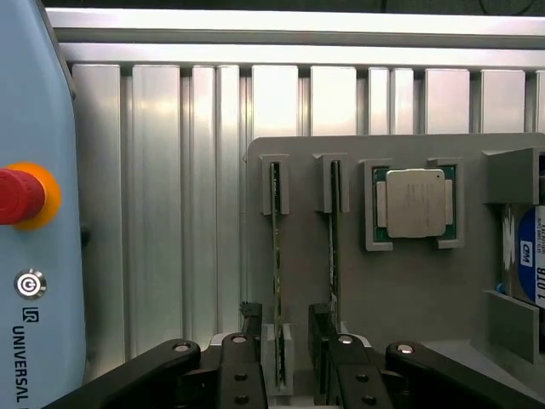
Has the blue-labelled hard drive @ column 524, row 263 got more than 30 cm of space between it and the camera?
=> no
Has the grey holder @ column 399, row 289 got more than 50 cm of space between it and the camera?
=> no
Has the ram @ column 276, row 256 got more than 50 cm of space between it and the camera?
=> no
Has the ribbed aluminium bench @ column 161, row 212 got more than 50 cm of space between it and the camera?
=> no
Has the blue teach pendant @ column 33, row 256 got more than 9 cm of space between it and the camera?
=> yes
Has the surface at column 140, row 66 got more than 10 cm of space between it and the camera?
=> yes
